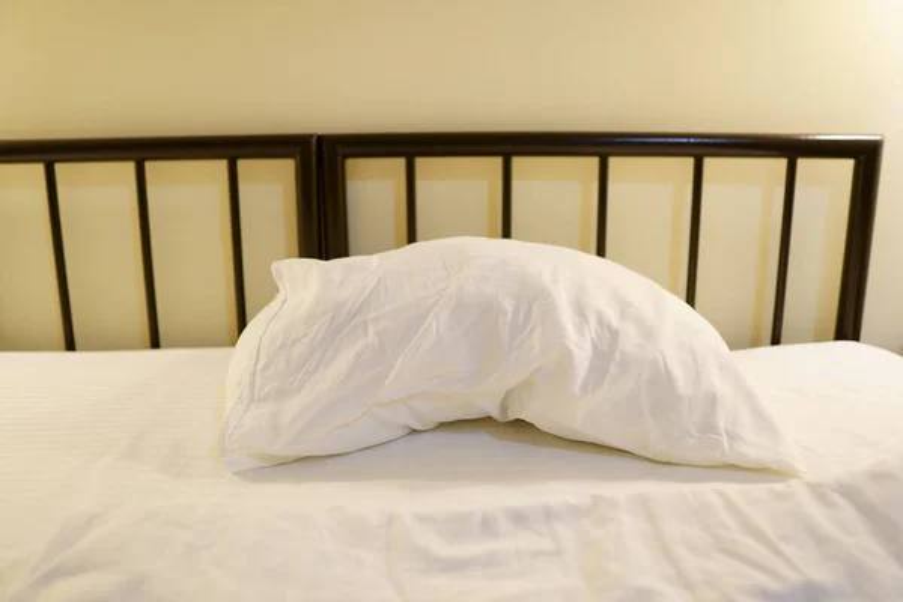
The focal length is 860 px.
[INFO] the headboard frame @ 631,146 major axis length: 3.0 feet
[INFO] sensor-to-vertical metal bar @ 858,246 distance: 4.8 feet
